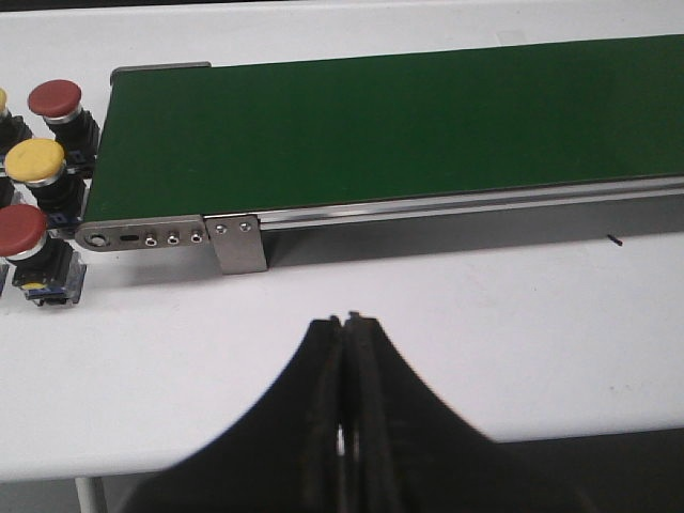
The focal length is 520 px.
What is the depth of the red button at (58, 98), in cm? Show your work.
True span ≈ 3.8 cm
Edge pixels: (28, 98), (80, 98)
Span in the image = 80 − 28 = 52 px
Distance = focal length × true span / span in the image = 520 × 3.8 / 52 = 38.0 cm
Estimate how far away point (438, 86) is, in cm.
41.4
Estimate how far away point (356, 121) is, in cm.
39.0
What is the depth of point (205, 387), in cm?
34.6
